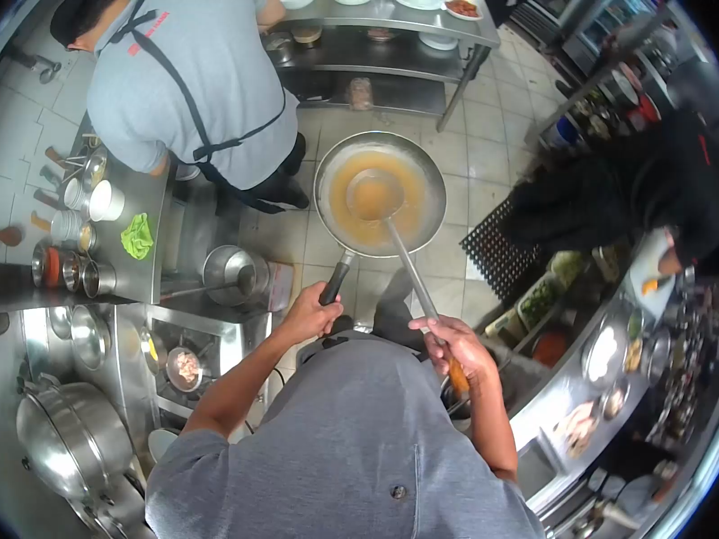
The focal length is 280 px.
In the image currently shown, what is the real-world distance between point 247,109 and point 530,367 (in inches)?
45.30

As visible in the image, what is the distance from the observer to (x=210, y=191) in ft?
3.45

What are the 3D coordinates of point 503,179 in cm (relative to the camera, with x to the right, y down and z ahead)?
(90.2, -55.6, 149.3)

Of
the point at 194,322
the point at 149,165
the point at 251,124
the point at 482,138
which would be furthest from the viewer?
the point at 482,138

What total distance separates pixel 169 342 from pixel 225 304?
26.5 centimetres

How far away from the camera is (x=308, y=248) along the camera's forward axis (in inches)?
59.08

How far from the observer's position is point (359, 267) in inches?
58.20

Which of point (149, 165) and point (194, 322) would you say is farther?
point (194, 322)

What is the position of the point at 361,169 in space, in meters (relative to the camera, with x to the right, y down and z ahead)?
(0.005, -0.229, 0.608)

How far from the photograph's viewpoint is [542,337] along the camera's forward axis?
943 mm

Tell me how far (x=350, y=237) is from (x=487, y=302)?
1.15 m

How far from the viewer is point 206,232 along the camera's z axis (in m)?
1.03

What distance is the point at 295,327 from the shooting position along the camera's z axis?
1.488 feet

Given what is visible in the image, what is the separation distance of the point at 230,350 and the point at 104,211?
1.983 ft

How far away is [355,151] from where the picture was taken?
597 mm

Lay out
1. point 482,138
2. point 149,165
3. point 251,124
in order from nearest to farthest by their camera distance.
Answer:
point 149,165 → point 251,124 → point 482,138

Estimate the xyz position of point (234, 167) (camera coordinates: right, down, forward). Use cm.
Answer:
(-33.8, -28.0, 66.4)

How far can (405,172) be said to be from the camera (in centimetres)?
60.9

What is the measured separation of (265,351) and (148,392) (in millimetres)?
761

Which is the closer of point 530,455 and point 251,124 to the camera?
point 251,124

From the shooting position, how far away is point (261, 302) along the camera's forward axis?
1100mm

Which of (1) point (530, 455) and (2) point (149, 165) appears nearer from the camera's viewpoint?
(2) point (149, 165)

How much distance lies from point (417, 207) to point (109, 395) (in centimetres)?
113.7
